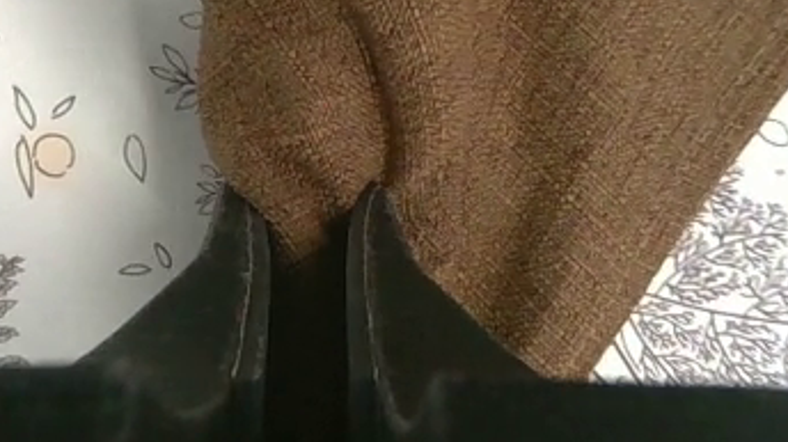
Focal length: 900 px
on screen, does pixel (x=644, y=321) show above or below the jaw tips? below
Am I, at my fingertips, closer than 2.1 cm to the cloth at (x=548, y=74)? no
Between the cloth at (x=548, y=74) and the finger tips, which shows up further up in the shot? the cloth at (x=548, y=74)
